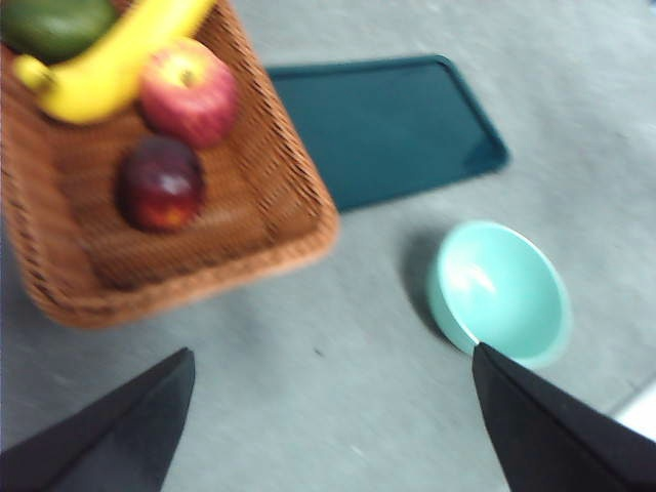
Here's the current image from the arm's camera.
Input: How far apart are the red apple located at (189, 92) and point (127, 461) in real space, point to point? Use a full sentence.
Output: The estimated distance from point (127, 461) to the red apple located at (189, 92) is 28.9 centimeters.
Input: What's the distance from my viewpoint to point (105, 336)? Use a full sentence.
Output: The picture puts point (105, 336) at a depth of 31.2 centimeters.
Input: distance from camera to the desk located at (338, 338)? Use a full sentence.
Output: The desk located at (338, 338) lies at roughly 37.0 centimeters from the camera.
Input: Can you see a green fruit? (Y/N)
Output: Y.
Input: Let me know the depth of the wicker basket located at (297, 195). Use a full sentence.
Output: From where the picture was taken, the wicker basket located at (297, 195) is about 35.5 centimeters away.
